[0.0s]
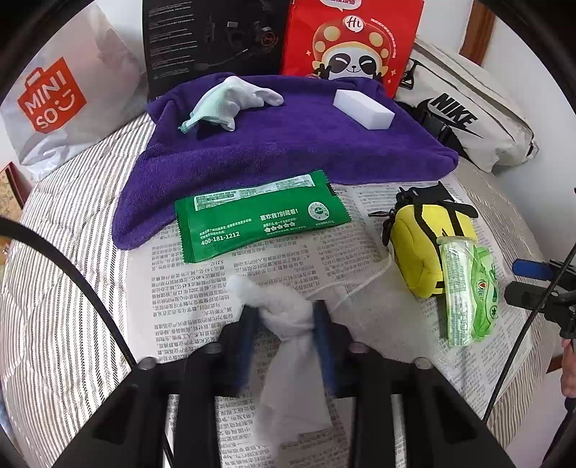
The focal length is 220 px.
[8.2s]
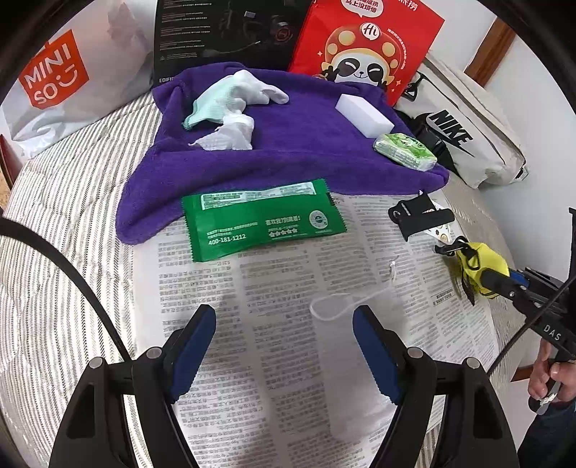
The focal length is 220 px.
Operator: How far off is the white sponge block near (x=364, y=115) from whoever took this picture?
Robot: That's 25.5 centimetres.
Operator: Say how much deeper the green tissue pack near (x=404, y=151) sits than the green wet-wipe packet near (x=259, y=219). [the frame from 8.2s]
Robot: It's 5.7 centimetres deeper.
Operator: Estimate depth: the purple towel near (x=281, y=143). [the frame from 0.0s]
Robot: Approximately 15.5 centimetres.
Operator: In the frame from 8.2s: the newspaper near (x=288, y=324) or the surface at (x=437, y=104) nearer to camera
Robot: The newspaper near (x=288, y=324).
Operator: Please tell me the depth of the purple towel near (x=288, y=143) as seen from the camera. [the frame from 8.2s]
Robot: Approximately 21.6 centimetres.
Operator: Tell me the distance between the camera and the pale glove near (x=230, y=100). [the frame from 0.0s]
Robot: About 20.1 centimetres from the camera.
